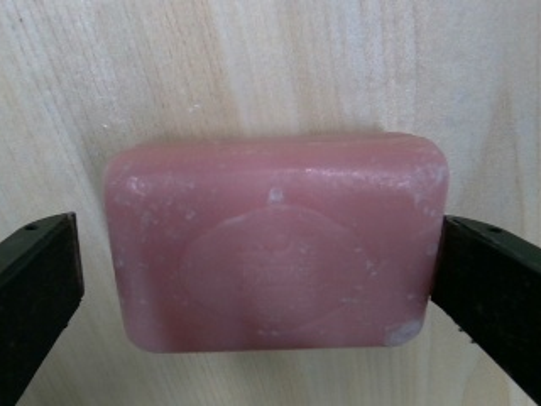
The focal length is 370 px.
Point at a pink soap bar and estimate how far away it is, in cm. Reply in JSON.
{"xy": [274, 232], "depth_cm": 7.1}
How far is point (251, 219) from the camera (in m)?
0.071
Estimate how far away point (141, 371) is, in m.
0.132
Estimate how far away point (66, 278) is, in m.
0.083
